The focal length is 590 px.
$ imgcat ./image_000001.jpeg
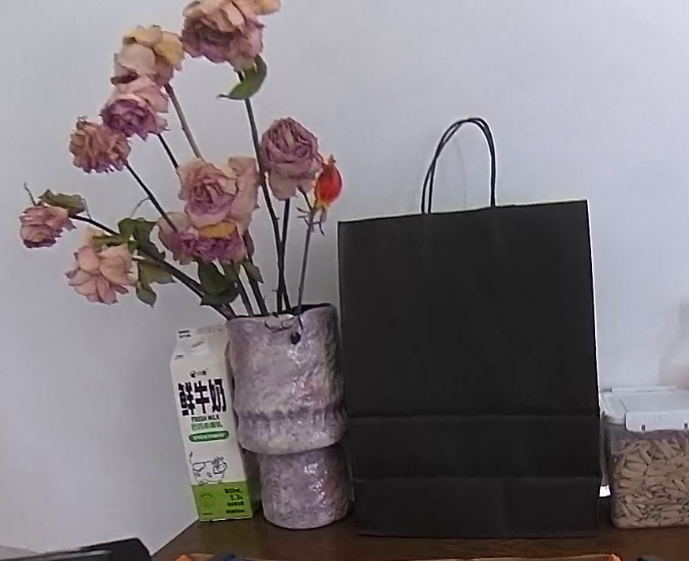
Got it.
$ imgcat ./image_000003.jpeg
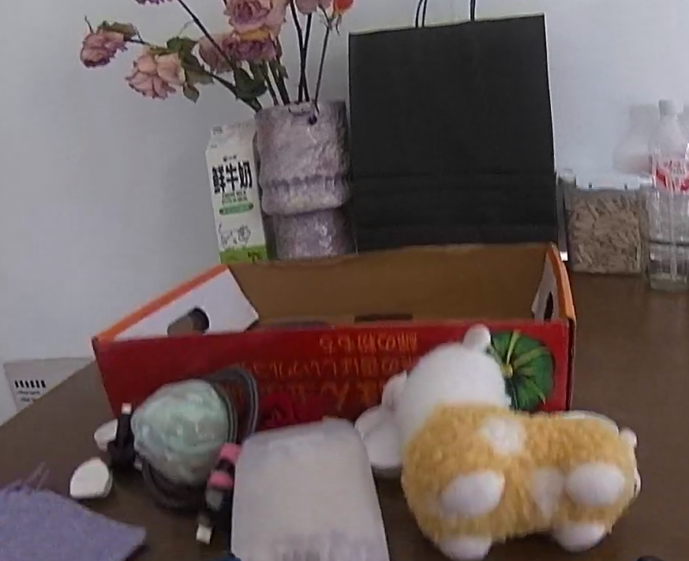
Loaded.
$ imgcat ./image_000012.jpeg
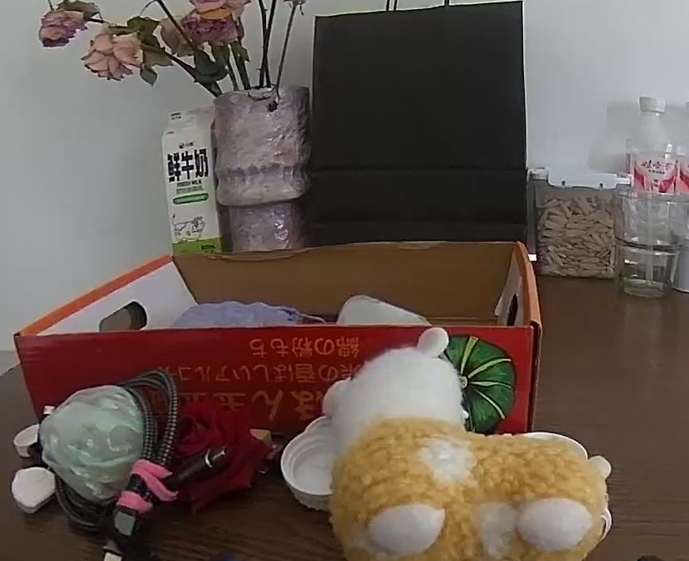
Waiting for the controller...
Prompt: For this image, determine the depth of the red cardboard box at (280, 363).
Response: 304 mm

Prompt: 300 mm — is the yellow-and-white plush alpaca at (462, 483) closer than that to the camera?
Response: Yes

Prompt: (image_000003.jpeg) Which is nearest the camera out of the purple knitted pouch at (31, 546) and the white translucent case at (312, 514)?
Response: The white translucent case

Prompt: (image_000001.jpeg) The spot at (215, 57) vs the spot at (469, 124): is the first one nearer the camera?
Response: Yes

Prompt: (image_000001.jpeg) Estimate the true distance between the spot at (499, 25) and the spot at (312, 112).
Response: 244 mm

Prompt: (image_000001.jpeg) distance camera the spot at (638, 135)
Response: 581 mm

